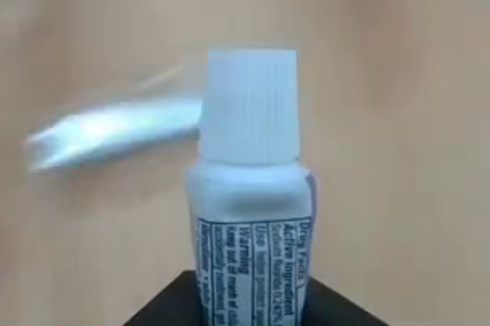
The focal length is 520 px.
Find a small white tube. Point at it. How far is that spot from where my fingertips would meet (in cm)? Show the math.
Where the fingertips would meet: at (253, 290), depth ≈ 10.9 cm
Small white tube: at (249, 183), depth ≈ 8.3 cm
Forward = object depth - fingertip depth = 8.3 - 10.9 = -2.6 cm
Right of the fingertips ≈ -0.3 cm
Down from the fingertips ≈ -2.1 cm
Distance = √(forward² + right² + down²) = √((-2.6)² + (-0.3)² + (-2.1)²) = 3.4 cm
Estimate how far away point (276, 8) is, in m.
0.202
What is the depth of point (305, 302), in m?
0.090
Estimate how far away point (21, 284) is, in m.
0.205
